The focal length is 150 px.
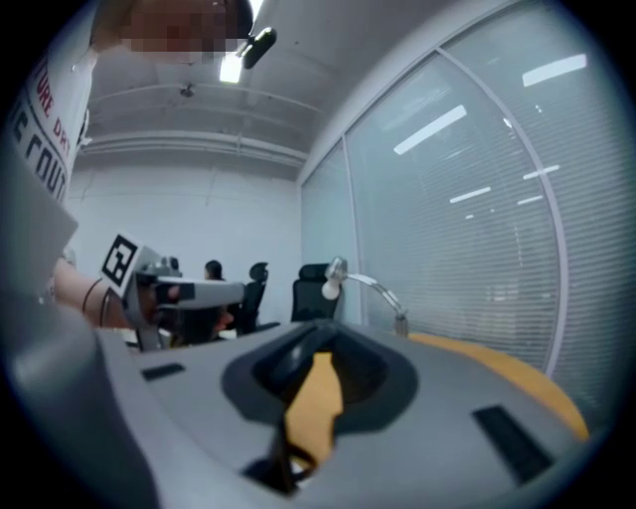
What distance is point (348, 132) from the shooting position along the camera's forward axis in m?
1.195

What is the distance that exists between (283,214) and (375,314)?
1836 millimetres

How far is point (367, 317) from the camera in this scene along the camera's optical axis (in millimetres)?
981

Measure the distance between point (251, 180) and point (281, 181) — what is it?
0.479 meters

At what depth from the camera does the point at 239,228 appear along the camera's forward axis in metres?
1.893

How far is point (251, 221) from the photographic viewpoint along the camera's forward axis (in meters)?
1.975

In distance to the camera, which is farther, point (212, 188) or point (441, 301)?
point (212, 188)

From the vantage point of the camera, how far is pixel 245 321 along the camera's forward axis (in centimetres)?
121.1

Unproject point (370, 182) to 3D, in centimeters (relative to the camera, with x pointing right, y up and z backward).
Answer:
(35.4, 49.2, -98.5)

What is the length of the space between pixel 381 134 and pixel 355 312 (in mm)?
1335

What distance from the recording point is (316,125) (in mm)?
1824

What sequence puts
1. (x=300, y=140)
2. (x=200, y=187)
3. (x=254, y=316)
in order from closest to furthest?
(x=254, y=316) < (x=200, y=187) < (x=300, y=140)

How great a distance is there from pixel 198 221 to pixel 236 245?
2.133ft

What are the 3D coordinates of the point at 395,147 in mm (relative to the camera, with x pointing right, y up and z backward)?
(473, 659, -782)

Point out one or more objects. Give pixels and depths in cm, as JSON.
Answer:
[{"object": "lamp", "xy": [338, 274], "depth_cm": 37.6}]

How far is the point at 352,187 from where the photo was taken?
1146 millimetres

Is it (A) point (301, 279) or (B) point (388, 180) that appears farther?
(A) point (301, 279)

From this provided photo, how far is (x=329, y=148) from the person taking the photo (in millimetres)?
1450
